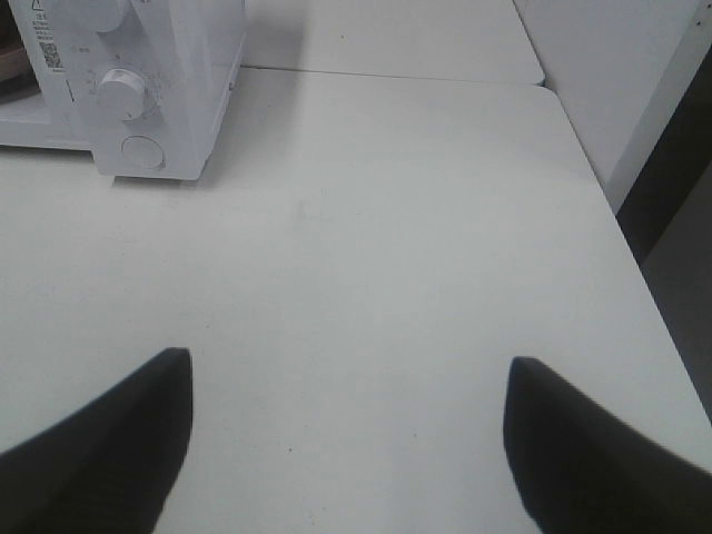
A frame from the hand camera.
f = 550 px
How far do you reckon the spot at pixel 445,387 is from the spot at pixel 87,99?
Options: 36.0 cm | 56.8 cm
36.0 cm
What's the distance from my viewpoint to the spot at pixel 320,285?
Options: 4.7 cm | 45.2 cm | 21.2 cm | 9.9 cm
45.2 cm
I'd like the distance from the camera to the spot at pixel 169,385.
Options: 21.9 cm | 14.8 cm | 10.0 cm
10.0 cm
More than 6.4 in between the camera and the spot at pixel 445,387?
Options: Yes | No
Yes
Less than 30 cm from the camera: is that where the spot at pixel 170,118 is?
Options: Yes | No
No
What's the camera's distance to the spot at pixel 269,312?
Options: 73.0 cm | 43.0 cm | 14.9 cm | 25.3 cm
43.0 cm
